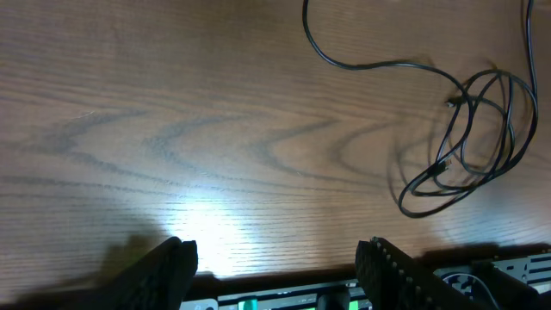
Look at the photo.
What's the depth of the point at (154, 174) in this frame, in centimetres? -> around 29.9 centimetres
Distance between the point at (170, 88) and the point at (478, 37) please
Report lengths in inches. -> around 16.5 inches
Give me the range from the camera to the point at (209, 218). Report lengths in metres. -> around 0.323 metres
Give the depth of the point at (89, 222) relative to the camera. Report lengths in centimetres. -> around 28.8 centimetres
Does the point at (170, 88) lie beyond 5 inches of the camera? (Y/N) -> Y
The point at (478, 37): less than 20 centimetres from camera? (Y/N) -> N
